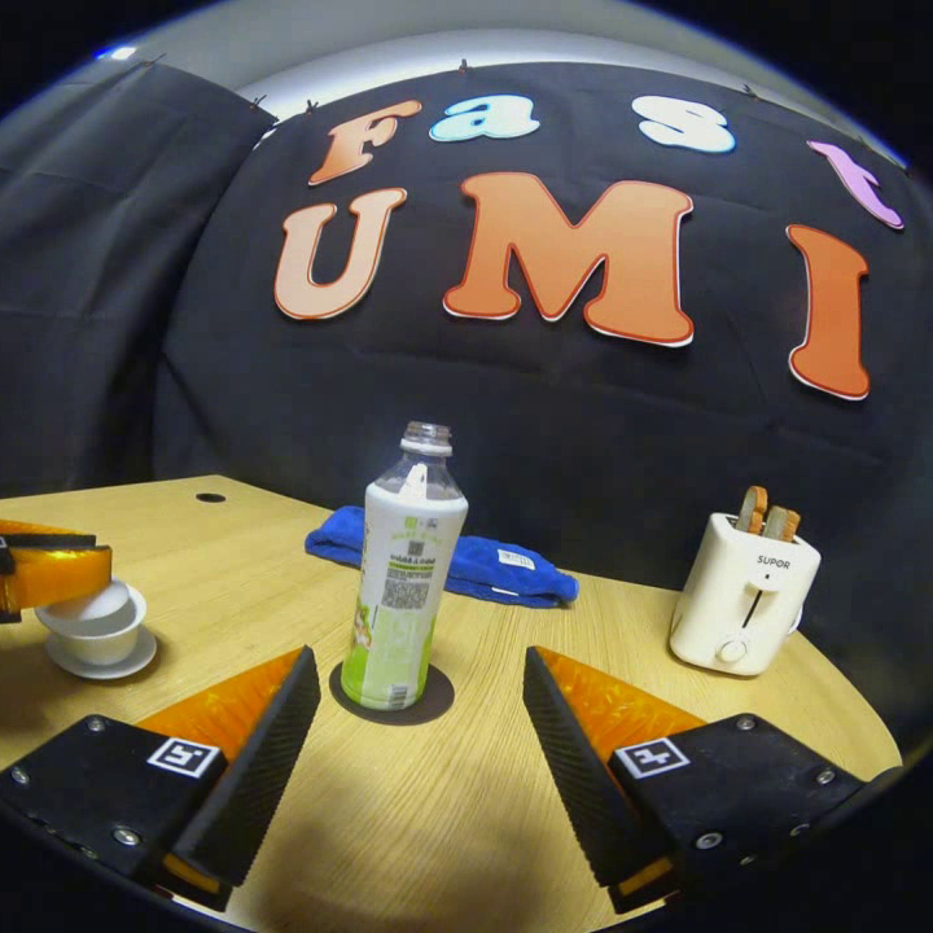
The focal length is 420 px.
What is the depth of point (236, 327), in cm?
76.5
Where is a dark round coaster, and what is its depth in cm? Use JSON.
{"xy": [430, 708], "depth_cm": 27.1}
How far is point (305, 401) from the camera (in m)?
0.702
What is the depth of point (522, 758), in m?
0.219
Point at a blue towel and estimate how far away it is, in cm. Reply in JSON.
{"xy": [499, 572], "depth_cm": 49.3}
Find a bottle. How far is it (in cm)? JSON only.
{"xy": [412, 496], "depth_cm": 22.1}
